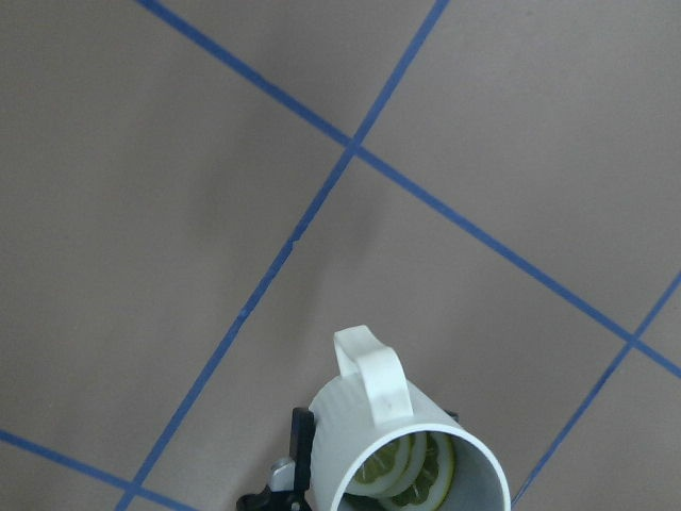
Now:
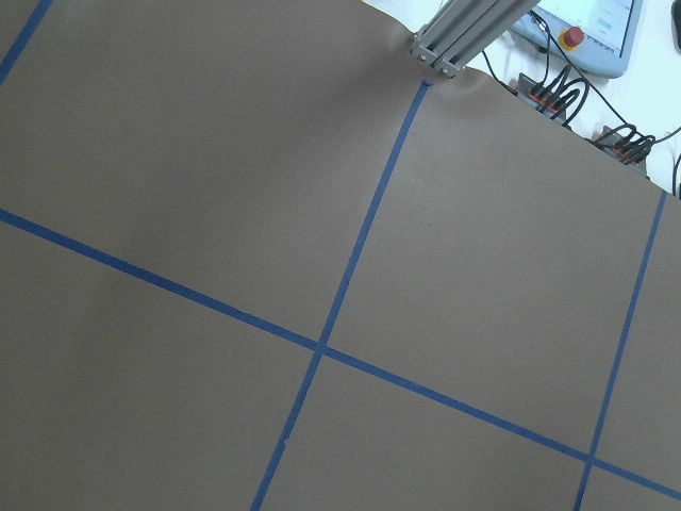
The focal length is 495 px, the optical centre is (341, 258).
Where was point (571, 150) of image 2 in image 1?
out of view
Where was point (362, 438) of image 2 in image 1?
[381, 258]
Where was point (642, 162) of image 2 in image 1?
out of view
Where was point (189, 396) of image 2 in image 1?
[194, 169]
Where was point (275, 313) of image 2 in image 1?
[305, 92]
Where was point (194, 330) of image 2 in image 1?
[207, 93]
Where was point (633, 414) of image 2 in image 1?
out of view
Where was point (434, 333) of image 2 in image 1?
[493, 159]
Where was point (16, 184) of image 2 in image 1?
out of view
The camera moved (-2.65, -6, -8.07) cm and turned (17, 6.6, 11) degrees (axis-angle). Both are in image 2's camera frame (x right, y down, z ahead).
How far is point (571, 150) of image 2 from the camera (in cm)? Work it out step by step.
Same point in image 1: out of view, so can't triangulate
Depth by eye ≈ 67.8 cm
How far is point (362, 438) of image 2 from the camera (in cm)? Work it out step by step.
Same point in image 1: (381, 258)
Lens distortion: small
Corrected for the turn = (381, 258) rotated by (-17, -6.6, -11) degrees = (338, 406)
Shift in y = 406 − 438 = -32 px
Pixels from centre = 406 − 258 = 148 px
Depth = (focal length × move down − pixels from centre × move ahead) ÷ shift = (495 × (-6) − 148 × (-8.07)) ÷ (-32) = (-2970 − (-1194.36)) ÷ (-32) = -1775.64 ÷ (-32) = 55.5 cm
